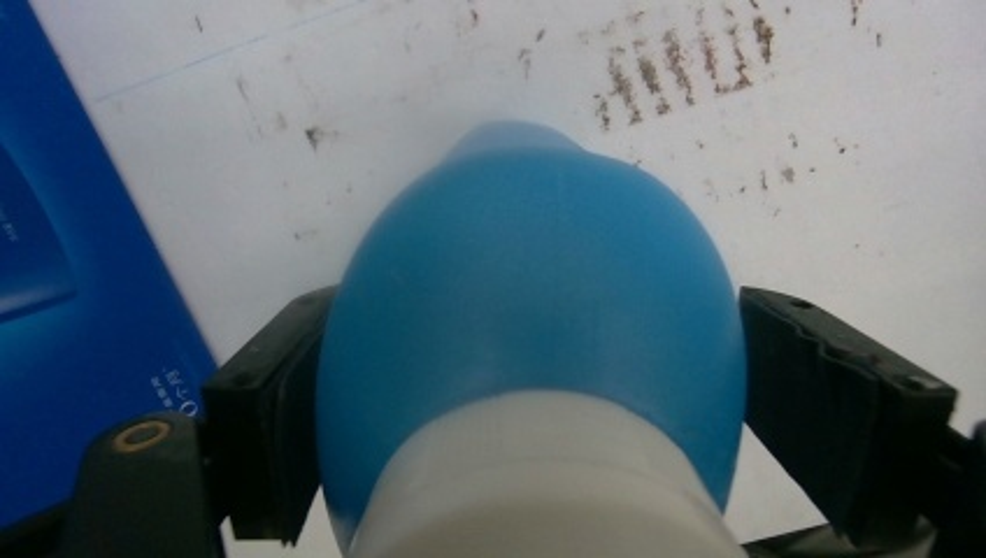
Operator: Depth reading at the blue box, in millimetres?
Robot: Somewhere near 178 mm.
